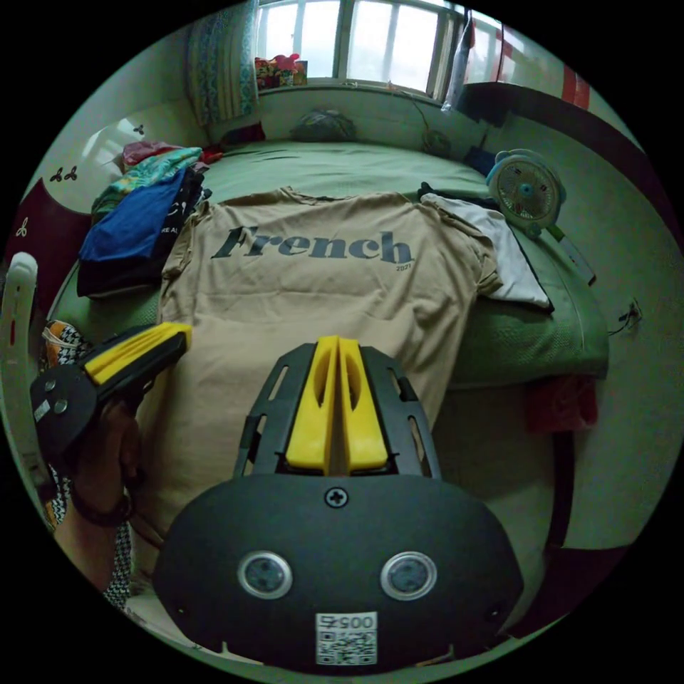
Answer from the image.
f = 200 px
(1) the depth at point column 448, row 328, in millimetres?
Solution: 263 mm.
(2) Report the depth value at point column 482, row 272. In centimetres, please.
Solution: 26.0 cm.
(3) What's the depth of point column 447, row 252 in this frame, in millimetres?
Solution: 314 mm.
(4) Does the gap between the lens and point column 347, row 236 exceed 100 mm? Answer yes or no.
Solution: Yes.
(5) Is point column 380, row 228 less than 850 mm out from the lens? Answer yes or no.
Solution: Yes.
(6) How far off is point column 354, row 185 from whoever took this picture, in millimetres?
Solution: 465 mm.
